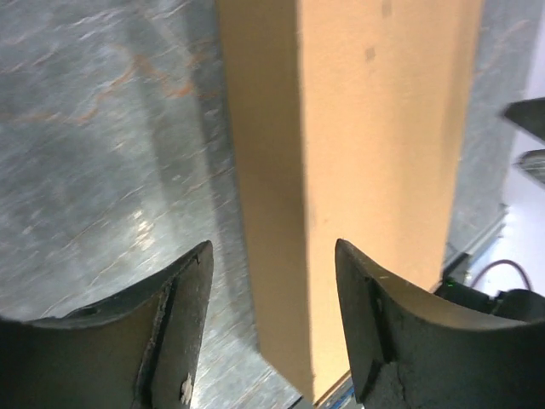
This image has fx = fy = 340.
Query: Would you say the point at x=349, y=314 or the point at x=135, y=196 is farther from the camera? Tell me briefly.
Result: Looks like the point at x=135, y=196.
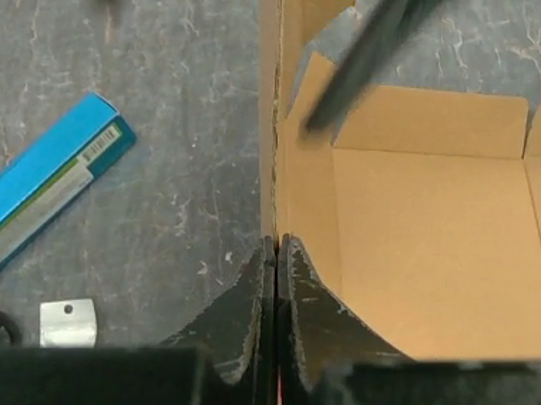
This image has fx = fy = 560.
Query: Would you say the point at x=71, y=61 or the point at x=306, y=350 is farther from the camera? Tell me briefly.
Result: Looks like the point at x=71, y=61.
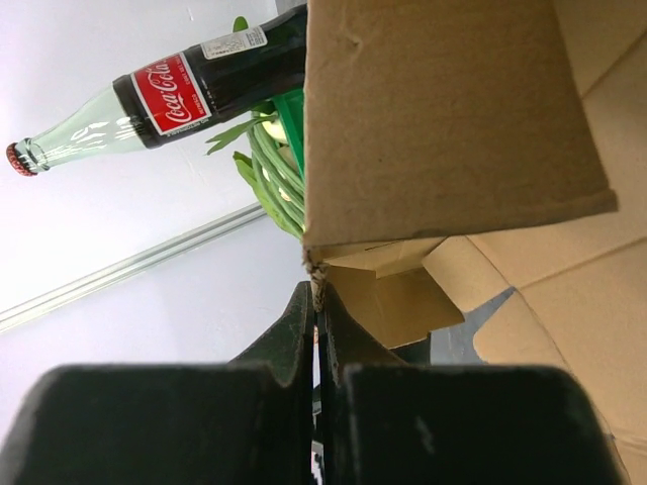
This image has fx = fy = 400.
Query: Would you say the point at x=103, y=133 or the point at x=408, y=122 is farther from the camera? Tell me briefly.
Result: Looks like the point at x=103, y=133.
